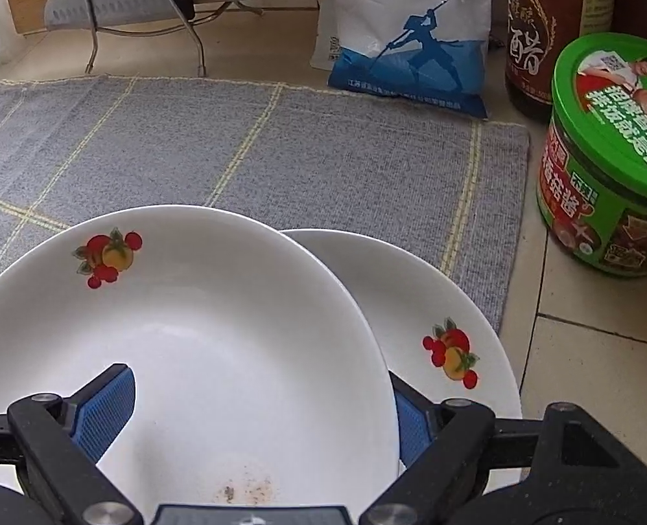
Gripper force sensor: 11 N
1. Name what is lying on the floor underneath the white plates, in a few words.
a grey cloth mat with yellow stripes
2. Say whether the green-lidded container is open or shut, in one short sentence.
The green-lidded container is shut.
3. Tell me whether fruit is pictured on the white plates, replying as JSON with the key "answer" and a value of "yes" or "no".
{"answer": "yes"}
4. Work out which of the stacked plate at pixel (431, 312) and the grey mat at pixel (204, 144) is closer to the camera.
stacked plate
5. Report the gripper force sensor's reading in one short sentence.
The gripper force sensor reads 11 N.
